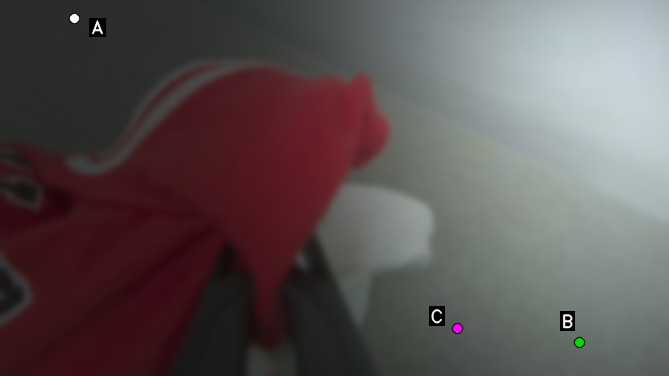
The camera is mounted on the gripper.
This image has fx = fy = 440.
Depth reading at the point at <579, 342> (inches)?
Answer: approx. 11.5 inches
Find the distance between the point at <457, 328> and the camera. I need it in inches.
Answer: approx. 10.6 inches
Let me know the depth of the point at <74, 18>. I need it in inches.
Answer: approx. 11.2 inches
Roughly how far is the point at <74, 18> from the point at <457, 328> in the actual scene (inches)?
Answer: approx. 13.1 inches
